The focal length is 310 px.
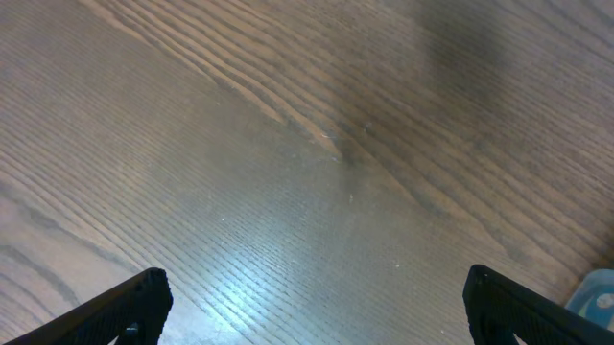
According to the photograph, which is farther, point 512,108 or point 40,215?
point 40,215

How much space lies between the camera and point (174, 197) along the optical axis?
0.286 meters

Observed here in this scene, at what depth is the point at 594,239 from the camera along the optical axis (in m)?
0.257

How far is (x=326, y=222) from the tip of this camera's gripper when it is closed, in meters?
0.180

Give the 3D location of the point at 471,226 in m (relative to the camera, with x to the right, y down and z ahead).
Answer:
(0.139, 0.046, 0.265)

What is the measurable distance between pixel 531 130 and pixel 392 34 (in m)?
0.148

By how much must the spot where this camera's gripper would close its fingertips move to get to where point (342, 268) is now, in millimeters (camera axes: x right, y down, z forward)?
(29, 49, 175)

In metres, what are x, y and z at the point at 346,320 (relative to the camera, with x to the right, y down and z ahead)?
(0.032, 0.127, 0.267)

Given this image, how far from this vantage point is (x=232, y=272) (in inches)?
10.92

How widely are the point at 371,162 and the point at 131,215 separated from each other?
226mm

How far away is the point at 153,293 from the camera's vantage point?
0.286 ft

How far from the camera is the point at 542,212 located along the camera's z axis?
26.1 cm

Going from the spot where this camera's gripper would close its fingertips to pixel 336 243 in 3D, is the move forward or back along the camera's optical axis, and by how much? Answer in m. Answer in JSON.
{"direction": "forward", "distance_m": 0.177}

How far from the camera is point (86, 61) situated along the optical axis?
0.995 ft

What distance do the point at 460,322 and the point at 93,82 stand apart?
0.402m

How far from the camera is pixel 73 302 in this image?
0.286m

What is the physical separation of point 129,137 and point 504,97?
0.344 m

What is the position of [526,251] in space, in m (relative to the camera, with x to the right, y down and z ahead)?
(0.183, 0.066, 0.260)

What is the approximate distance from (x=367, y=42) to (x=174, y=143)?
0.662ft

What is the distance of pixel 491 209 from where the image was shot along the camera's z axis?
0.265 m

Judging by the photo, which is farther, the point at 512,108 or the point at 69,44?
the point at 69,44

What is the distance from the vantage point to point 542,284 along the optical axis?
0.844 ft

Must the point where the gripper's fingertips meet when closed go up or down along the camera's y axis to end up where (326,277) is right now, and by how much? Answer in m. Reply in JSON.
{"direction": "down", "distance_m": 0.057}

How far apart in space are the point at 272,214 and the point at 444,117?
174 mm

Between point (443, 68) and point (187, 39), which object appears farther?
point (187, 39)
